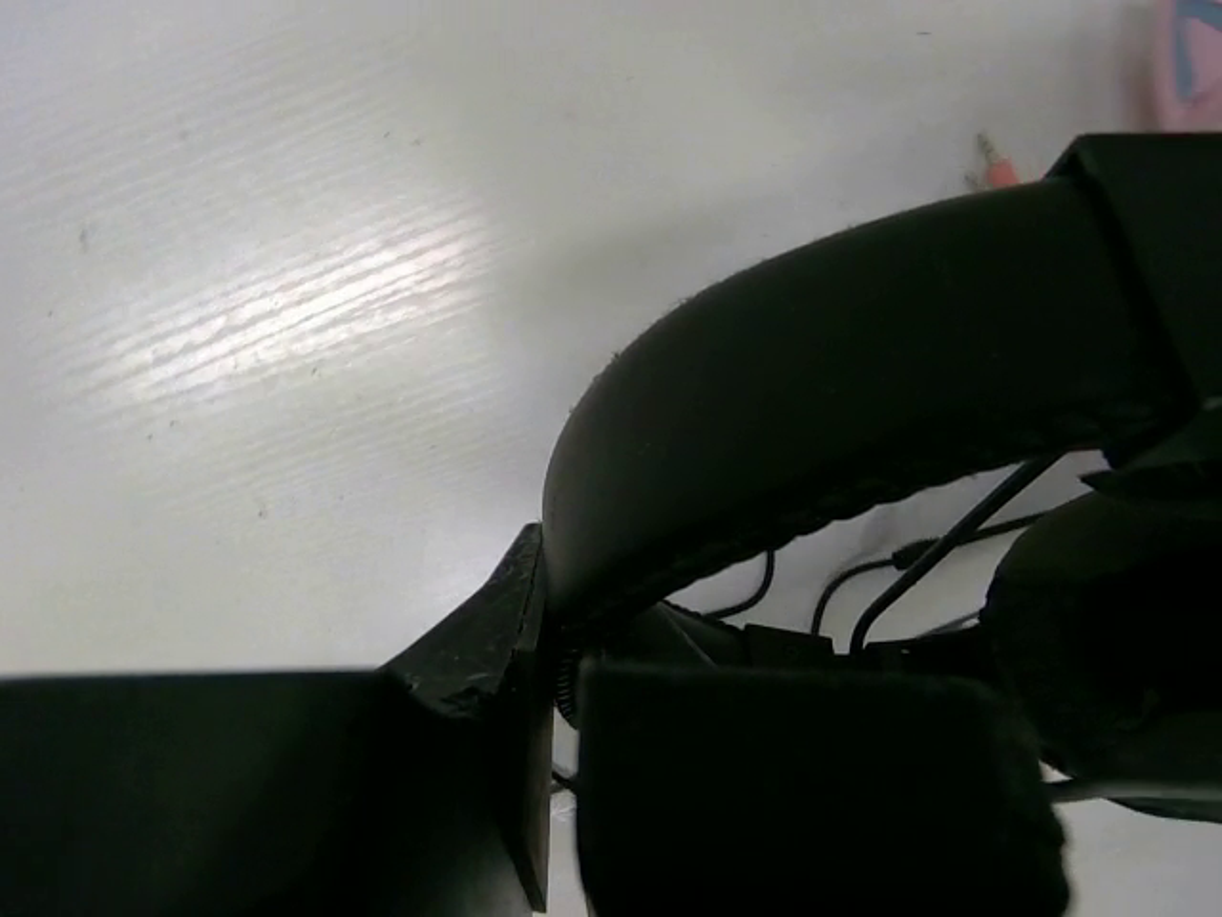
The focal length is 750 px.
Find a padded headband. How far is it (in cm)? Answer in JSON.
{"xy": [913, 352], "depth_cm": 6.5}
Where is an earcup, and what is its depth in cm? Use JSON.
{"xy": [1100, 619], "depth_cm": 16.0}
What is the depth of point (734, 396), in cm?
7.5
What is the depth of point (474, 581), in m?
0.304
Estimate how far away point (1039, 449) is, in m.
0.061
